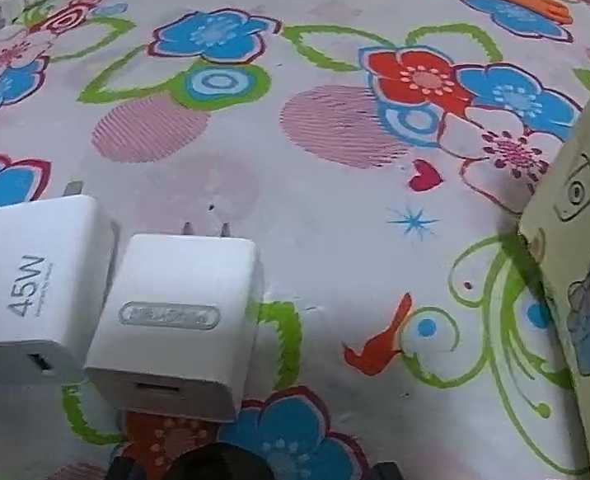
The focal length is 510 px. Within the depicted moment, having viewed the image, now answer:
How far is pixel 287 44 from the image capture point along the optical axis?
0.275 metres

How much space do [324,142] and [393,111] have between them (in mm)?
42

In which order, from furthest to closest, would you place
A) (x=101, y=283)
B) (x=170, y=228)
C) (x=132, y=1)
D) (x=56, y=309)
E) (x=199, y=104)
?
(x=132, y=1), (x=199, y=104), (x=170, y=228), (x=101, y=283), (x=56, y=309)

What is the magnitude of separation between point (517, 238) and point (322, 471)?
114 mm

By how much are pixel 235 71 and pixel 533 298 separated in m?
0.180

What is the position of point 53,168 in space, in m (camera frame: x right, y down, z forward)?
(-0.106, -0.036, 0.207)

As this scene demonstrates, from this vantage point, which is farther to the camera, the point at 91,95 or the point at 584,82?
the point at 584,82

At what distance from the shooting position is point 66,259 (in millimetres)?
138

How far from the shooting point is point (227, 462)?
0.387ft

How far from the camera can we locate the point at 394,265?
167mm

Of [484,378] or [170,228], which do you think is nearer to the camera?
[484,378]

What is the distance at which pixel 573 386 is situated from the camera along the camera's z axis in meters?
0.138

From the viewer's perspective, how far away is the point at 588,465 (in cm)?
12.1

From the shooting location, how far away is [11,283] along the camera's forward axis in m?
0.134

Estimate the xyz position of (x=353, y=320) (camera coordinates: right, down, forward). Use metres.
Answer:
(0.018, 0.024, 0.153)

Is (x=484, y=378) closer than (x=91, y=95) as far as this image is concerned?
Yes

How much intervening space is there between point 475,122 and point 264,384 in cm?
16.1

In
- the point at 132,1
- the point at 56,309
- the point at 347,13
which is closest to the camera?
the point at 56,309

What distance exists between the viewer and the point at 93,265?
146mm

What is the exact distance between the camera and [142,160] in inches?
8.11

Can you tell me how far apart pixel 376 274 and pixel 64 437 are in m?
0.110

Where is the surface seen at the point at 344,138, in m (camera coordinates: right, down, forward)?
(0.021, -0.043, 0.213)

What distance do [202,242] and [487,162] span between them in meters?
0.131
